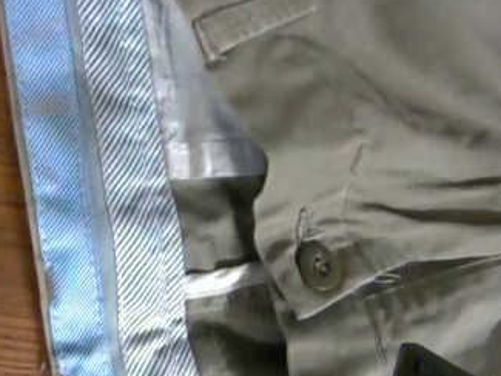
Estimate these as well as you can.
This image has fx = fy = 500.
Query: What's the remaining forward stroke to the fly button in inches? Answer 'missing' if you can't see it.
Result: The fly button: 2.5 inches.
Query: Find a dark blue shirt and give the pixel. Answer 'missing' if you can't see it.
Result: missing
Query: Find the striped bluish-white inner waistband. Give the pixel, then the depth in inches. Answer 'missing' if you can't see it.
Result: (76, 227), 5.5 inches
